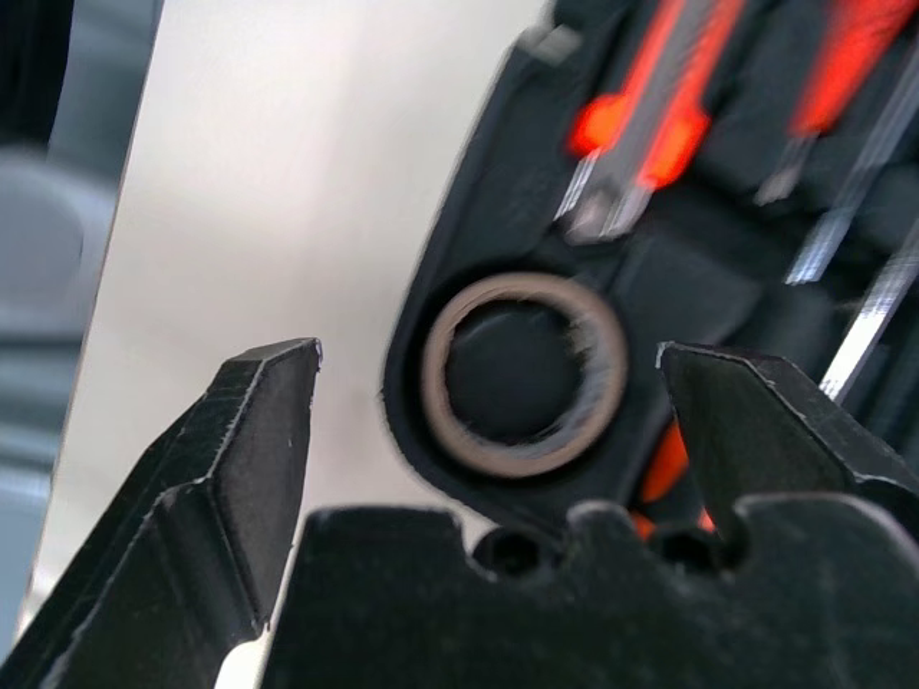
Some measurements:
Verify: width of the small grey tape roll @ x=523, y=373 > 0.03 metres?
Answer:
Yes
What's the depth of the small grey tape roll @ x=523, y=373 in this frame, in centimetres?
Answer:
About 13 centimetres from the camera.
